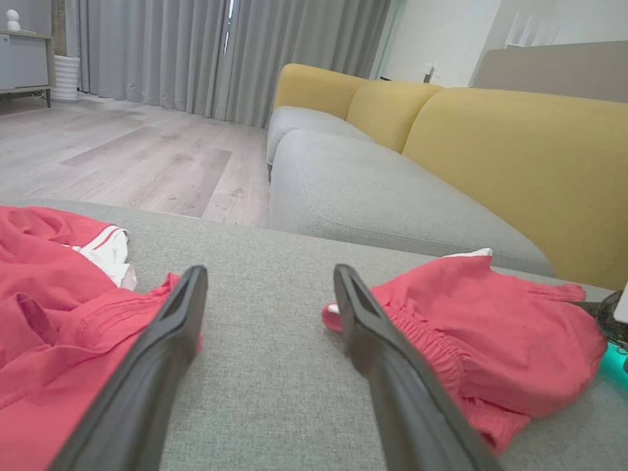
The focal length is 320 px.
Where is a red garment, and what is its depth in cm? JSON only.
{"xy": [511, 344], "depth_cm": 23.4}
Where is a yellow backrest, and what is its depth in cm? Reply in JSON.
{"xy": [569, 162], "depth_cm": 71.3}
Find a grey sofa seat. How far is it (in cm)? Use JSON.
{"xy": [354, 195], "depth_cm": 69.1}
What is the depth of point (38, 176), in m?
1.293
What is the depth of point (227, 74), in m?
3.253
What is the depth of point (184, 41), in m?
3.113
